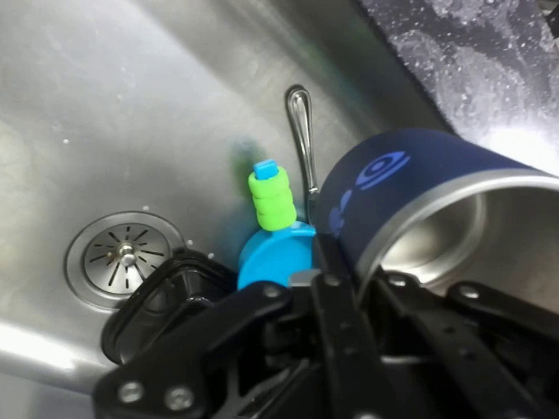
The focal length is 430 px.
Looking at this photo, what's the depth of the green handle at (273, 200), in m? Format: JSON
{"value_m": 0.377}
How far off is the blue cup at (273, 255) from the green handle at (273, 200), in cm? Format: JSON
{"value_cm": 8.7}
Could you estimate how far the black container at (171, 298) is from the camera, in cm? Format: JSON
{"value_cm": 40.9}
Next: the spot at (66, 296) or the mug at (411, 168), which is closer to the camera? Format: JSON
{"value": "mug at (411, 168)"}
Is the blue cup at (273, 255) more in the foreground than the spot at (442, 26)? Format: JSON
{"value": false}
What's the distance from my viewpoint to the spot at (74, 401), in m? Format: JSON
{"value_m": 0.427}
